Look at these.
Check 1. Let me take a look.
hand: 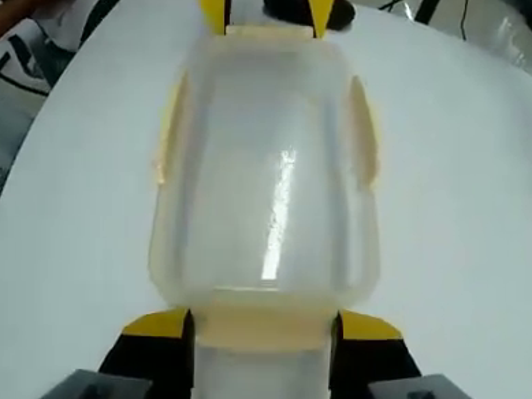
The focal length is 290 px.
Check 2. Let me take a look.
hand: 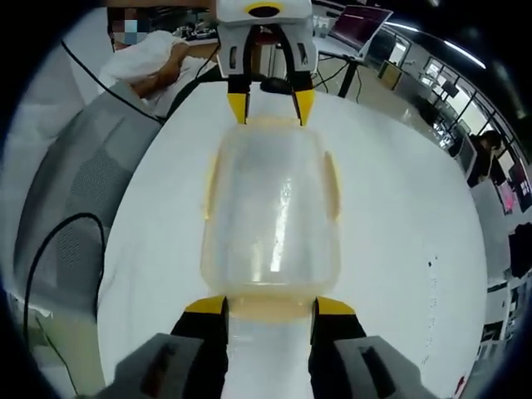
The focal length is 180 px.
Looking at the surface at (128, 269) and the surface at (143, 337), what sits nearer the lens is the surface at (143, 337).
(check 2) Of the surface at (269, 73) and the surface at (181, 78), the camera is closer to the surface at (181, 78).
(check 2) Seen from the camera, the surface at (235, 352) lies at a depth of 15.9 centimeters.
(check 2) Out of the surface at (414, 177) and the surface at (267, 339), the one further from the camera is the surface at (414, 177).
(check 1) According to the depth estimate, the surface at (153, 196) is 18.5 centimeters from the camera.
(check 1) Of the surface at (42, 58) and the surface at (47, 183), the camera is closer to the surface at (47, 183).
